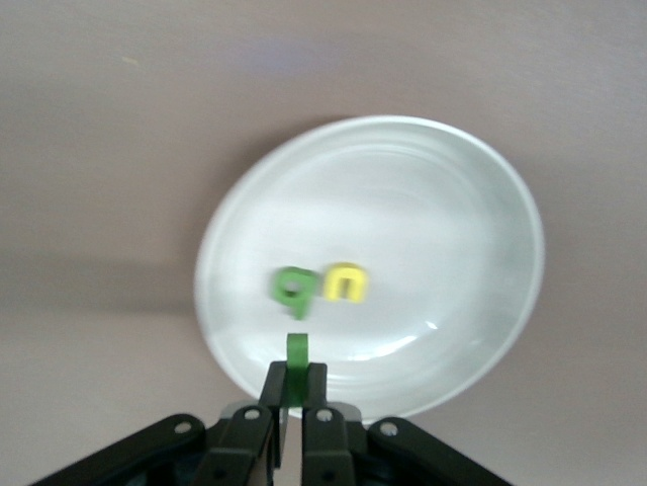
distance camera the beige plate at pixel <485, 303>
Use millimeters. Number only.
252
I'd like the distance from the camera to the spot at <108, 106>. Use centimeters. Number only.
19.4
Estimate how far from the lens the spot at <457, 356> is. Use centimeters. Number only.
26.4
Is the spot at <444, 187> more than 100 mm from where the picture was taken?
Yes
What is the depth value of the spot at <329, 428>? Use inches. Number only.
4.4
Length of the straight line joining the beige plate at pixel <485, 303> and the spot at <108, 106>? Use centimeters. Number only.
24.4
